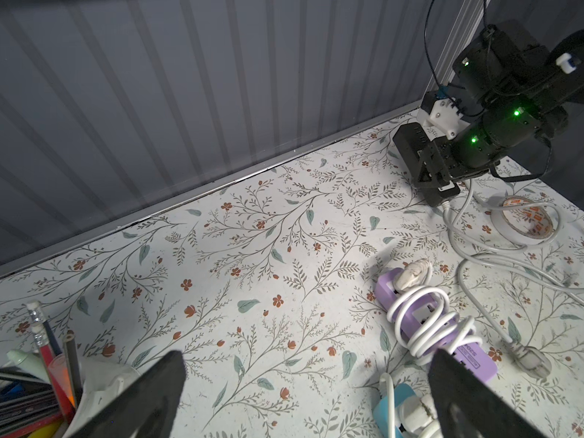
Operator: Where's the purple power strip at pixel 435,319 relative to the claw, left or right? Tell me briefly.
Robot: From what I can see, right.
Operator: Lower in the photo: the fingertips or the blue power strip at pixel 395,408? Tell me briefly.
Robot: In the photo, the blue power strip at pixel 395,408 appears lower than the fingertips.
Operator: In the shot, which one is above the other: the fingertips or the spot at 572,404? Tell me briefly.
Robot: In the shot, the fingertips are above the spot at 572,404.
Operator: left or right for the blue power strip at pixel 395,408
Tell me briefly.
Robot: The answer is right.
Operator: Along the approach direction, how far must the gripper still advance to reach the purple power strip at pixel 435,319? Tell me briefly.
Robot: 152mm along the approach axis.
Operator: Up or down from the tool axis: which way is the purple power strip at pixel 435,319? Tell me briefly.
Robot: Move the gripper down.
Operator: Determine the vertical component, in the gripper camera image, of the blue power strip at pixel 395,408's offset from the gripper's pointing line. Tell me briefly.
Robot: 208mm down relative to the gripper axis.
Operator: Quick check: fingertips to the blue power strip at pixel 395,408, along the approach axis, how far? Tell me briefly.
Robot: Estimated 95mm.
